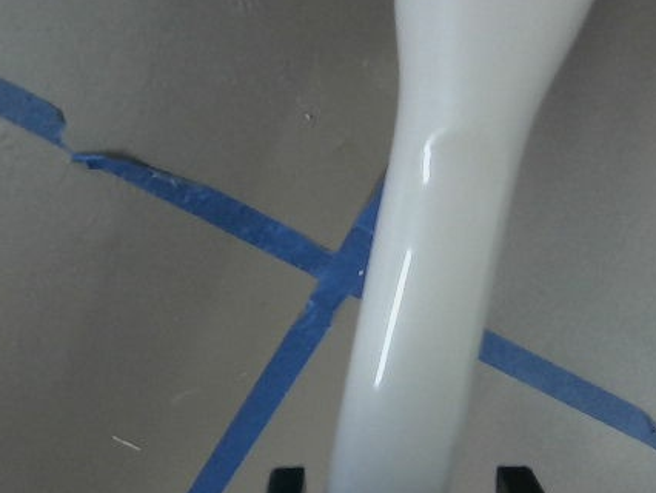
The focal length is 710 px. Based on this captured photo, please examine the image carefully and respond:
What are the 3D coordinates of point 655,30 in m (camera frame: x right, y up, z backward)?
(0.077, 0.051, -0.165)

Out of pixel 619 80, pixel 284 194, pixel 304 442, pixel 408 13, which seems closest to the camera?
pixel 408 13

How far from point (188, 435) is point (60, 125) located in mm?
104

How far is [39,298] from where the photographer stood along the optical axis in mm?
211

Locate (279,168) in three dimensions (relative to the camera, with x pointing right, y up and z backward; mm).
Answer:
(-13, 20, -188)

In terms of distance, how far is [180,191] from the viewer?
0.634 ft

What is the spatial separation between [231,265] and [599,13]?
0.378 ft

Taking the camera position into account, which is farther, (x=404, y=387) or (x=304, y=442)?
(x=304, y=442)

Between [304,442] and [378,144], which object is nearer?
[378,144]

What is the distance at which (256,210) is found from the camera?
19.4 cm

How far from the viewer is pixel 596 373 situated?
0.680ft

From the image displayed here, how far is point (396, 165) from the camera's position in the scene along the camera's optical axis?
0.13 m

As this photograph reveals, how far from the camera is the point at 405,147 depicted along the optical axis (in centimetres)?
12.4

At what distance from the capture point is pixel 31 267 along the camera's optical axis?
0.680 ft

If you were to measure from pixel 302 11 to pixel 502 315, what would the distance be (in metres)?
0.10

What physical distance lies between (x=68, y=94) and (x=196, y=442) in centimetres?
11.4

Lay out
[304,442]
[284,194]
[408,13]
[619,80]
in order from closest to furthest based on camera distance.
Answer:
[408,13]
[619,80]
[284,194]
[304,442]

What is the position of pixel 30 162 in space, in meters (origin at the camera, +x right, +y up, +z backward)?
(-0.080, 0.022, -0.193)

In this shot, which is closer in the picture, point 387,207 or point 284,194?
point 387,207

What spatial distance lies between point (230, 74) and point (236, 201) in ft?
0.11

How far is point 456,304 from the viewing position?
0.412ft

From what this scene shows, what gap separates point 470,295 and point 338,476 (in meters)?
0.04

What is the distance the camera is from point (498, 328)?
0.20m
